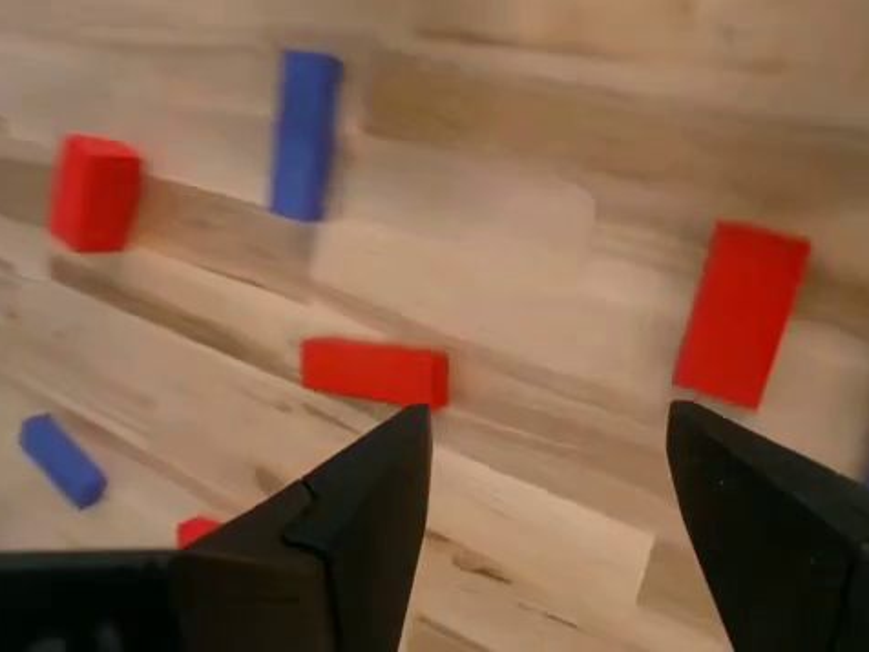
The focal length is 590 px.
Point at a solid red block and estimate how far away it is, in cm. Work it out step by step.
Position in the image: (393, 375)
Endpoints: (371, 399), (378, 344)
Size in the image = √((378 - 371)² + (399 - 344)²) = 55 px
Actual size ≈ 2.6 cm
Depth = focal length × actual size / size in the image = 590 × 2.6 / 55 = 27.9 cm
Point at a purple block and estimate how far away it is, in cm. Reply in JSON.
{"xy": [57, 453], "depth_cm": 41.0}
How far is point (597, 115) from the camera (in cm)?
22.5
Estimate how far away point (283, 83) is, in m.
0.270
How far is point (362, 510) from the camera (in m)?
0.068
